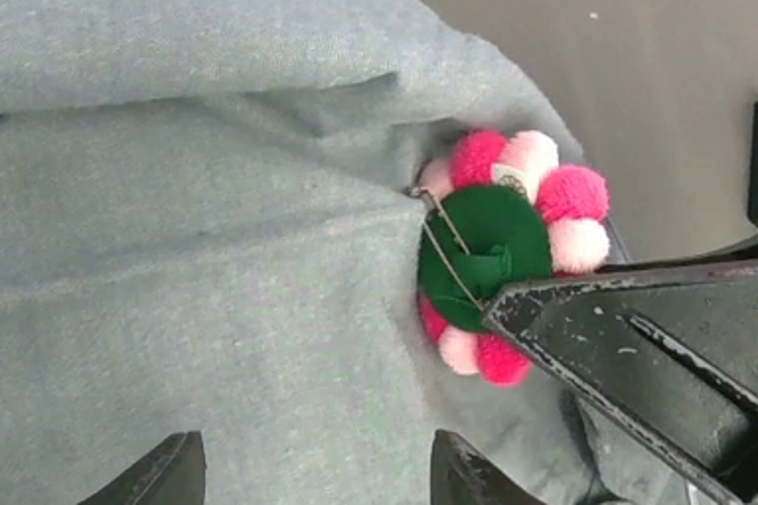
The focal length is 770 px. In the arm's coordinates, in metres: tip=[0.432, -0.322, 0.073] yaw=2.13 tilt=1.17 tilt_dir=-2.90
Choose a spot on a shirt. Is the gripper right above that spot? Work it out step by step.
Shirt: pixel (22, 233)
Spot straight below the gripper: (199, 462)
Offset right in the picture ≈ -0.046 m
Offset up in the picture ≈ 0.048 m
Picture right, in the arm's axes = (cos(yaw), sin(yaw)) = (cos(2.13), sin(2.13)) = (-0.531, 0.848)
Picture up, in the arm's axes = (-sin(yaw), cos(yaw)) = (-0.848, -0.531)
Move = offset right × picture right + offset up × picture up = -0.046 × (-0.531, 0.848) + 0.048 × (-0.848, -0.531) = (-0.016, -0.064) m
Target = tip + move = (0.432, -0.322) + (-0.016, -0.064) = (0.416, -0.386) m
Length of the move = √((-0.016)² + (-0.064)²) = 0.066 m
Lined up (within 0.02 m)? 0.066 ≥ 0.02, so no
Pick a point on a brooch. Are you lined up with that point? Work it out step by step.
Brooch: pixel (506, 255)
Spot straight below the gripper: (199, 462)
Offset right in the picture ≈ 0.073 m
Offset up in the picture ≈ 0.056 m
Picture right, in the arm's axes = (cos(yaw), sin(yaw)) = (cos(2.13), sin(2.13)) = (-0.531, 0.848)
Picture up, in the arm's axes = (-sin(yaw), cos(yaw)) = (-0.848, -0.531)
Move = offset right × picture right + offset up × picture up = 0.073 × (-0.531, 0.848) + 0.056 × (-0.848, -0.531) = (-0.086, 0.032) m
Target = tip + move = (0.432, -0.322) + (-0.086, 0.032) = (0.346, -0.290) m
Length of the move = √((-0.086)² + 0.032²) = 0.092 m
Lined up (within 0.02 m)? 0.092 ≥ 0.02, so no
